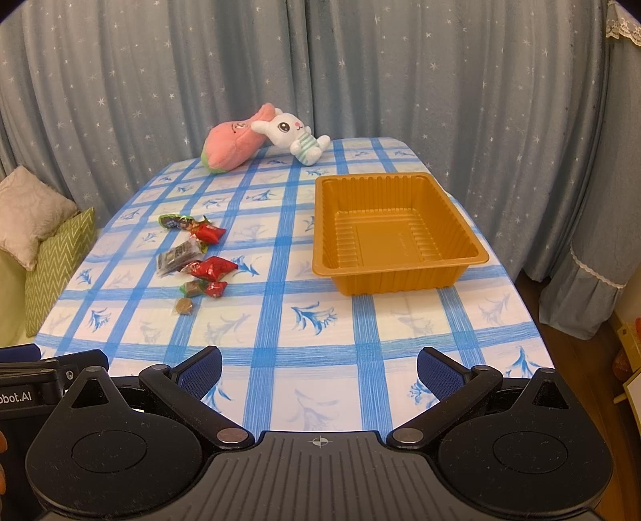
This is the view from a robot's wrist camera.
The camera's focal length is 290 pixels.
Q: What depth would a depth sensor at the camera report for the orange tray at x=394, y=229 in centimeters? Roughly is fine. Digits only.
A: 49
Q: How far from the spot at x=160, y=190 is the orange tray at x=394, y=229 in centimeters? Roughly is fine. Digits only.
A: 64
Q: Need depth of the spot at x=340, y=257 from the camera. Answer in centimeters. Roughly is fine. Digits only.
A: 45
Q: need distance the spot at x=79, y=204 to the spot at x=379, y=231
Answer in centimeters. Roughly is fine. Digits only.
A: 131
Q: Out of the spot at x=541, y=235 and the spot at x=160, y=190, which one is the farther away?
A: spot at x=541, y=235
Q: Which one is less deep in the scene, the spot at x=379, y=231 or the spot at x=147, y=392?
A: spot at x=147, y=392
